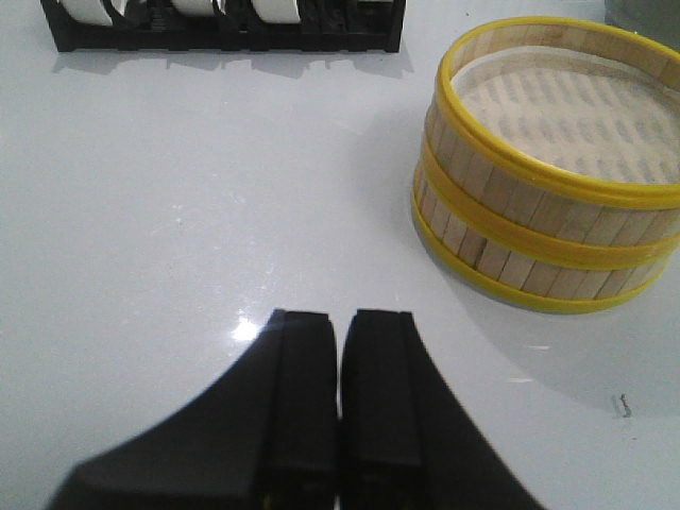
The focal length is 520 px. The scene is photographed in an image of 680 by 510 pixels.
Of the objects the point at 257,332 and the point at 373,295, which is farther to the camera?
the point at 373,295

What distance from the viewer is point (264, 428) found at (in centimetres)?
7.4

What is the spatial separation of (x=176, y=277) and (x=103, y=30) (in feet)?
1.17

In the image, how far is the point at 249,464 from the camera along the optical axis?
6.6cm

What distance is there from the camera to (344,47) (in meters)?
0.63

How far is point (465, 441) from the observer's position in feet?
0.25

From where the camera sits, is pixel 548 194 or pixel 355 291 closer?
pixel 548 194

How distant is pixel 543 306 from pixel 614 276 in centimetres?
5.3

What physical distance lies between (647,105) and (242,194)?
0.35 metres

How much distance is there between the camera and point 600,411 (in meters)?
0.34

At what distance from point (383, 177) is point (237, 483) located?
1.430ft

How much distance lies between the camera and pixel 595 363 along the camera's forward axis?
36.8 cm

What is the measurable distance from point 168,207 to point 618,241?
1.128 ft

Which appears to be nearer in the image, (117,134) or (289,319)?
(289,319)

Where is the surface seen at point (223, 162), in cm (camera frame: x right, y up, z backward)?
(-11.0, 6.5, -49.0)

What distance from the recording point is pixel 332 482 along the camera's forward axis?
7.1 centimetres

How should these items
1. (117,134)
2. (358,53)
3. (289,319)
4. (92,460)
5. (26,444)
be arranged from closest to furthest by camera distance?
(92,460) < (289,319) < (26,444) < (117,134) < (358,53)

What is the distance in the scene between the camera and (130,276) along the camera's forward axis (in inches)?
15.54

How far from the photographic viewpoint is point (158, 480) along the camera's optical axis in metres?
0.06

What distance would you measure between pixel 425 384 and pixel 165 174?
428 mm

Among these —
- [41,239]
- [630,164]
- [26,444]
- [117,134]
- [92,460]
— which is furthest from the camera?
[117,134]

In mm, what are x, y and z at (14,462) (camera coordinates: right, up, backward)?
(-189, -134, -303)

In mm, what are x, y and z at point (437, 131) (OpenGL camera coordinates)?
(71, 74, -386)
